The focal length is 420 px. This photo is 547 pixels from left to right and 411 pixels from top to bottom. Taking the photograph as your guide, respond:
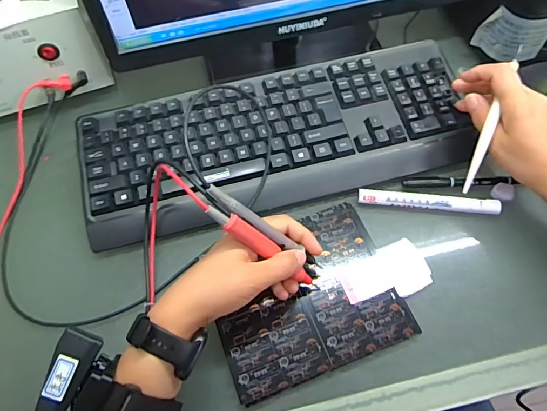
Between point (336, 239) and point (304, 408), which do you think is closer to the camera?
point (304, 408)

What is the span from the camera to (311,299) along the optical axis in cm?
39.5

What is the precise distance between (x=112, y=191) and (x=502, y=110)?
1.282ft

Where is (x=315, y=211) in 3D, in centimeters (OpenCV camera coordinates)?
(4.4, 0.6, 44.3)

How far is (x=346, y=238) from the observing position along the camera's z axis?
0.424m

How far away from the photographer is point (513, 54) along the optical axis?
1.701ft

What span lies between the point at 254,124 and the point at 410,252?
0.700ft

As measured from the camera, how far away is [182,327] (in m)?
0.325

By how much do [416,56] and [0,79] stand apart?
48.4 centimetres

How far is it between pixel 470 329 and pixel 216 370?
0.781 ft

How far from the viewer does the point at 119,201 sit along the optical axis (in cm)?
42.4

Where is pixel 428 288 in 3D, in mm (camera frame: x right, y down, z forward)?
(150, 80, 408)

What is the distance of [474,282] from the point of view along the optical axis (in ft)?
1.364

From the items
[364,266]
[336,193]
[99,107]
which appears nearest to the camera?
[364,266]

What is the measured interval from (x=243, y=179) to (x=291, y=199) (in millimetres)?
57

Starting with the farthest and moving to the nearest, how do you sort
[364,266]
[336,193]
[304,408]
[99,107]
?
1. [99,107]
2. [336,193]
3. [364,266]
4. [304,408]

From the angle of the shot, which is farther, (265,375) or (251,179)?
(251,179)

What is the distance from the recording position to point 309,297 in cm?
39.7

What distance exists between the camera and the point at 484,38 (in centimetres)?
53.1

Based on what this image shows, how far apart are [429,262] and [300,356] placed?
0.522 feet

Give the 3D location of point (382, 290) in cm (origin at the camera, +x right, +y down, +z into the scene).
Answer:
(10.3, 8.0, 39.9)

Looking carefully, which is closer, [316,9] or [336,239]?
[336,239]

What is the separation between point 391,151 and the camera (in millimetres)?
465
